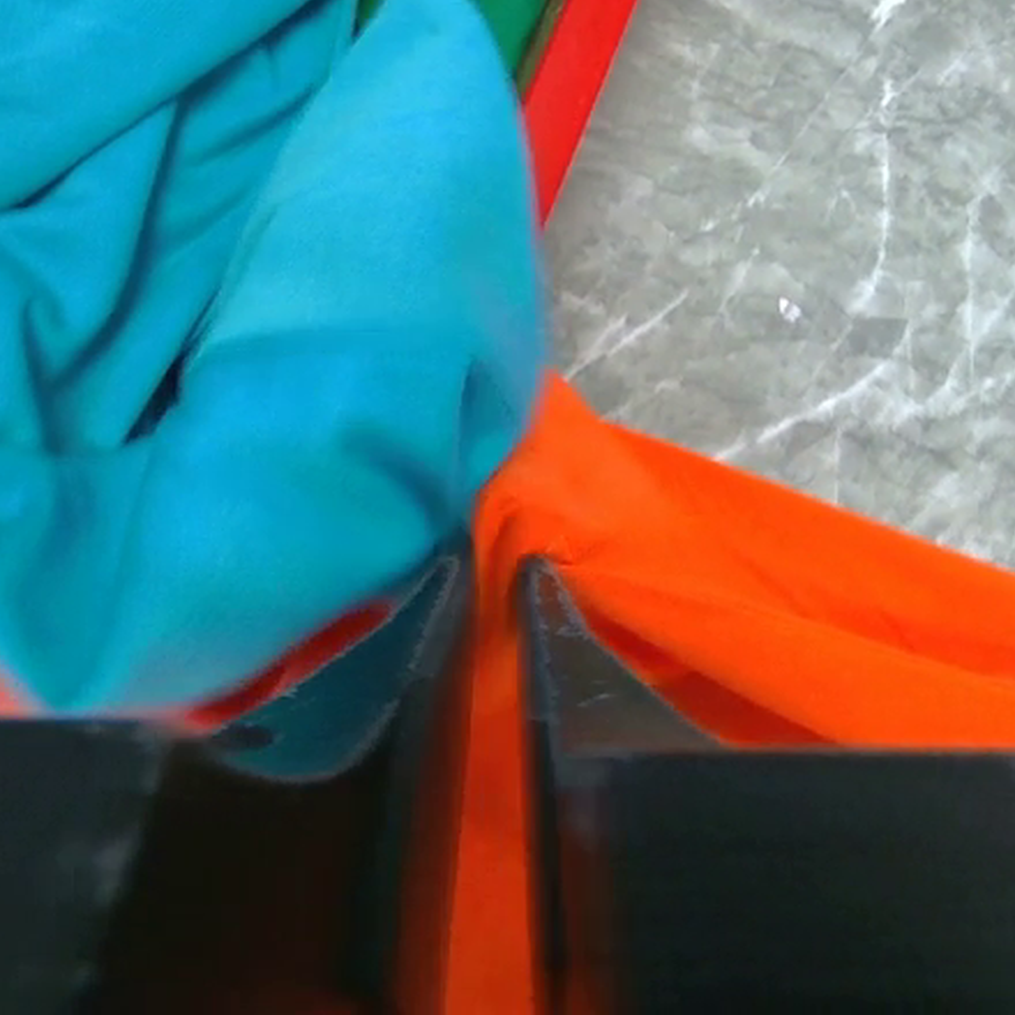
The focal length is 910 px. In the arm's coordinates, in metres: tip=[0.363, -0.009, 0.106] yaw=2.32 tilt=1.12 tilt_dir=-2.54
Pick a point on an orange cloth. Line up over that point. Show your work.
Orange cloth: pixel (697, 531)
Going straight down, the gripper lands at: (410, 605)
Error right in the image ≈ 0.073 m
Error up in the image ≈ 0.021 m
Image right, in the arm's axes = (cos(yaw), sin(yaw)) = (cos(2.32), sin(2.32)) = (-0.681, 0.732)
Image up, in the arm's axes = (-sin(yaw), cos(yaw)) = (-0.732, -0.681)
Move = error right × image right + error up × image up = 0.073 × (-0.681, 0.732) + 0.021 × (-0.732, -0.681) = (-0.065, 0.039) m
Target = tip + move = (0.363, -0.009) + (-0.065, 0.039) = (0.298, 0.030) m
Distance to move = √((-0.065)² + 0.039²) = 0.076 m
Lined up before moving (within 0.02 m)? 0.076 ≥ 0.02, so no
